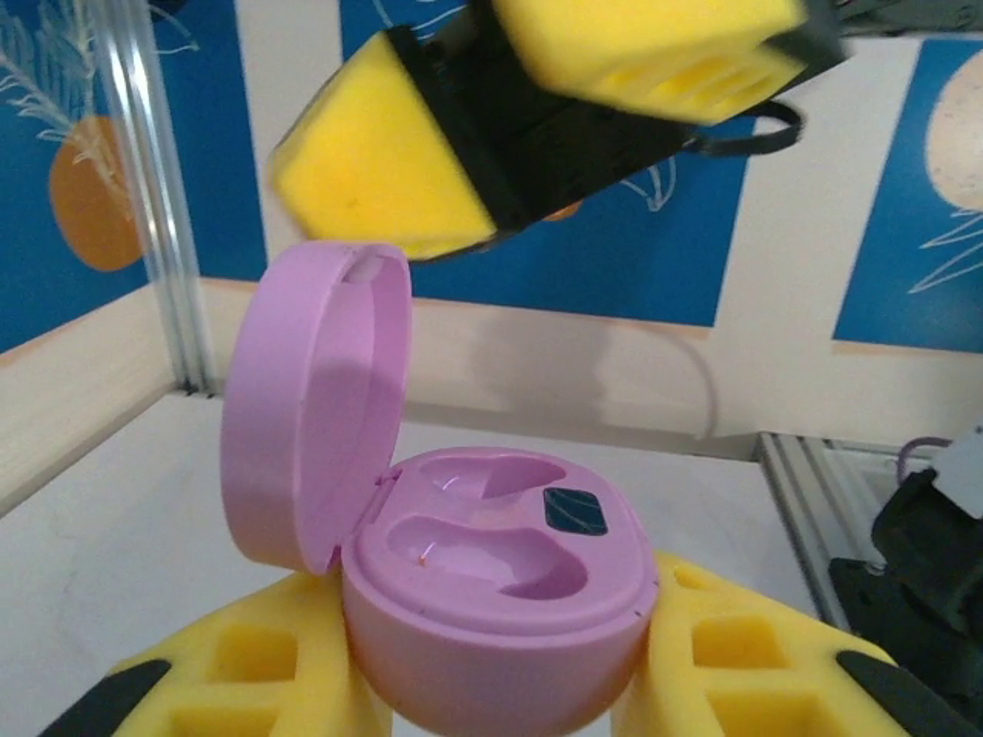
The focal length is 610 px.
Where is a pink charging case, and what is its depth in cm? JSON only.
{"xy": [435, 544], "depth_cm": 7.8}
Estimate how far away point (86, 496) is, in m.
0.57
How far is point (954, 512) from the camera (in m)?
0.36
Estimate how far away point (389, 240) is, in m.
0.13
